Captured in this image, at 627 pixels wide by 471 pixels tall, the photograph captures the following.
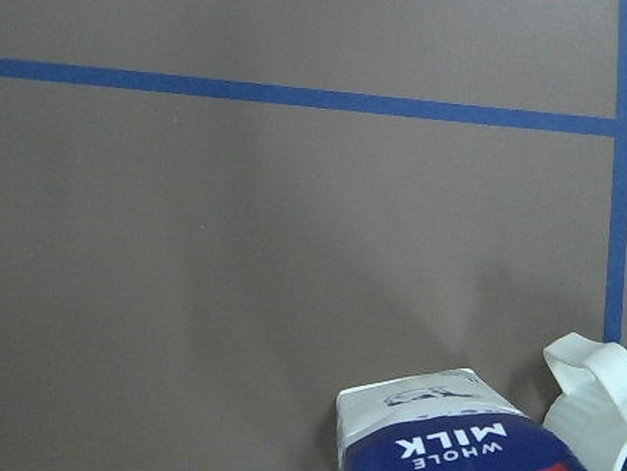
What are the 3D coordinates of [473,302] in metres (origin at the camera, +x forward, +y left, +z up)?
(0.361, -0.087, -0.036)

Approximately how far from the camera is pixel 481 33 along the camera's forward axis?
368 mm

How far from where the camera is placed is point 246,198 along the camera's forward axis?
0.365 m

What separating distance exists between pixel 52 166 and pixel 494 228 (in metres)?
0.240

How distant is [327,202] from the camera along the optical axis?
0.364m

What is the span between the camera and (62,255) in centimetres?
36.5

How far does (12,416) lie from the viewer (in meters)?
0.361

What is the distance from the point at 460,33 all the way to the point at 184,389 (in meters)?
0.244

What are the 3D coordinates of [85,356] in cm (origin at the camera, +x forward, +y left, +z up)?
(36.2, 11.9, -6.3)

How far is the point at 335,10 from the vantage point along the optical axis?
37.0cm

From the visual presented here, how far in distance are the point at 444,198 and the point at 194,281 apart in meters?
0.142

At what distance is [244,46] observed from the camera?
0.369 metres

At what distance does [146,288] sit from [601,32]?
11.35 inches

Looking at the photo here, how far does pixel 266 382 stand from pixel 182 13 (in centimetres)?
20.5

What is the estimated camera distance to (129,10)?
37.1 cm

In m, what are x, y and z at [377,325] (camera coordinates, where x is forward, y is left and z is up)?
(0.361, -0.035, -0.048)

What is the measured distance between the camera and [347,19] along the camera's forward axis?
369 mm

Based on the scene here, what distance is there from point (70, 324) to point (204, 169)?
0.107 m
